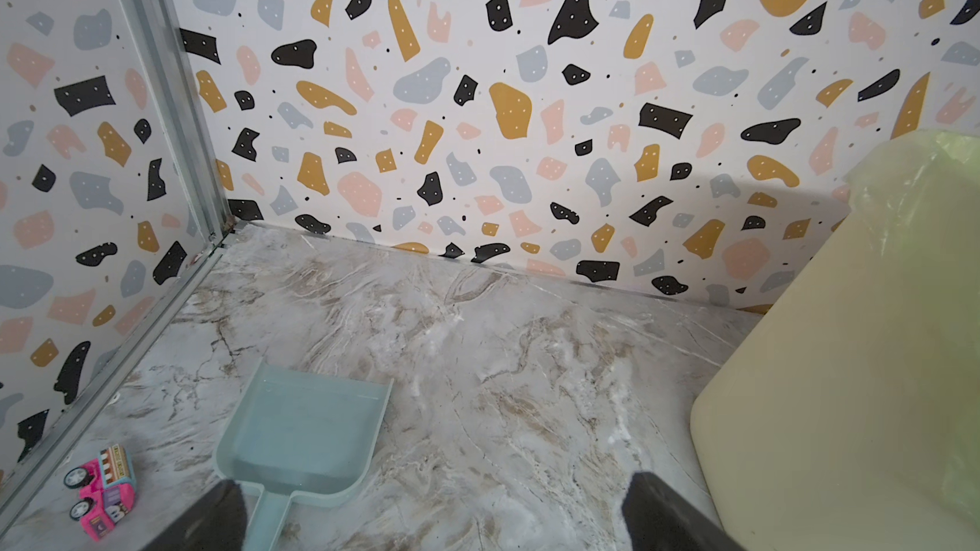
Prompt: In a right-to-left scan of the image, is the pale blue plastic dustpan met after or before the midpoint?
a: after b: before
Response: a

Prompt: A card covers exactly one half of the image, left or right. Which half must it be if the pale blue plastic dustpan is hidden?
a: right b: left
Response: b

